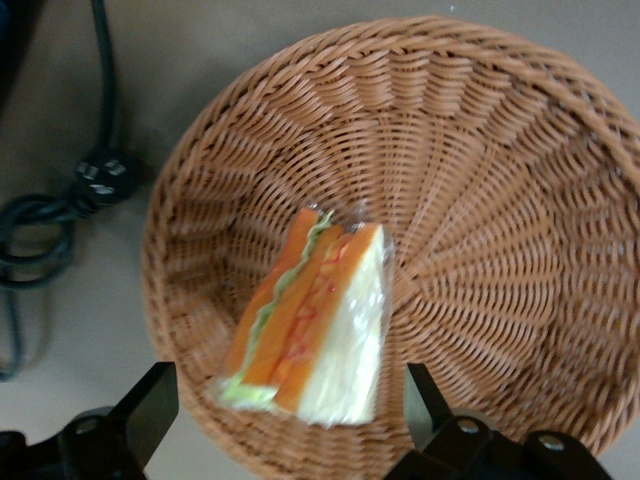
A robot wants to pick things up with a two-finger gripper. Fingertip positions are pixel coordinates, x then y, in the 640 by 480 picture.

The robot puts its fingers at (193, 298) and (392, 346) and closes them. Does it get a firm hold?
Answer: No

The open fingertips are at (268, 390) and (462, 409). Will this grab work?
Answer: No

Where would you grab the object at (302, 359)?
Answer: [[193, 338], [382, 363]]

